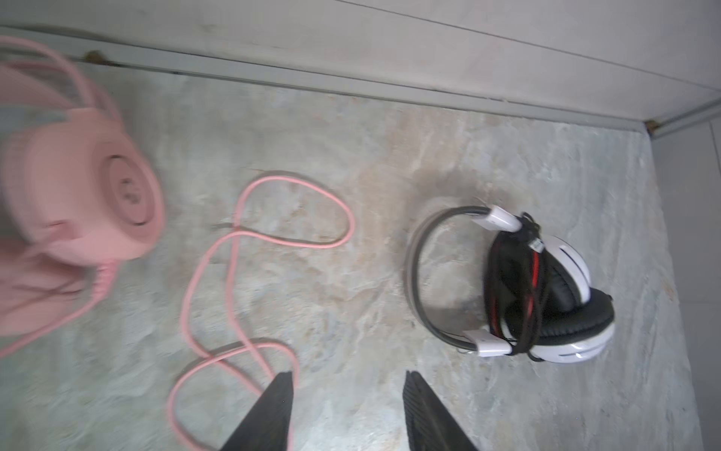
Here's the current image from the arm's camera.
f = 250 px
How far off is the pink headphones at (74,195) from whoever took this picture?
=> 159 mm
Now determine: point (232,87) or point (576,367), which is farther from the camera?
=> point (576,367)
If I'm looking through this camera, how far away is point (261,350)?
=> 262 mm
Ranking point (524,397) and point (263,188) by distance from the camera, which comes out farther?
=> point (524,397)
